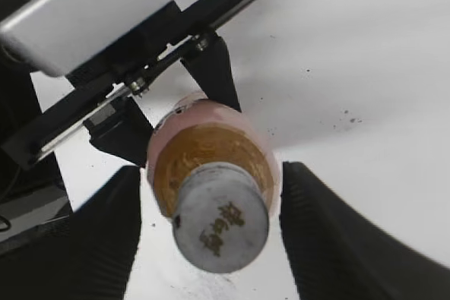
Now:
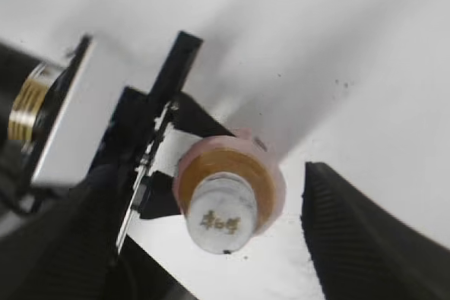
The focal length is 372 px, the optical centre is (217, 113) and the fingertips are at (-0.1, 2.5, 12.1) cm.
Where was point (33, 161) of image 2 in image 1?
[12, 5]
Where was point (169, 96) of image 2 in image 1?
[199, 29]
